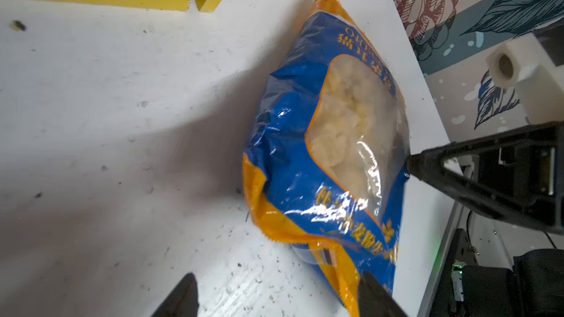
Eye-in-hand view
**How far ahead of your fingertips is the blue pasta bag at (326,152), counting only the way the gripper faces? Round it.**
0.07 m.

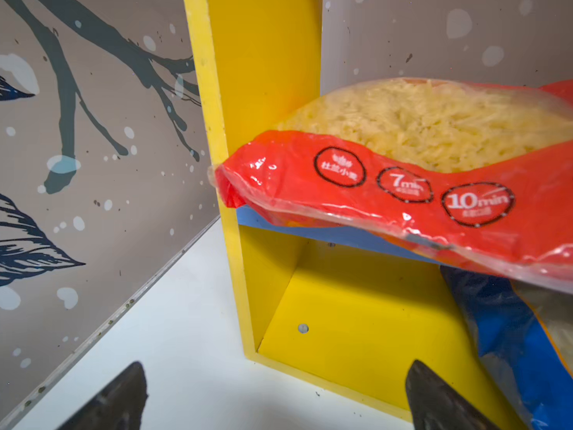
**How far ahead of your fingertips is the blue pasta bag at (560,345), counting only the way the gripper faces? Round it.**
0.04 m.

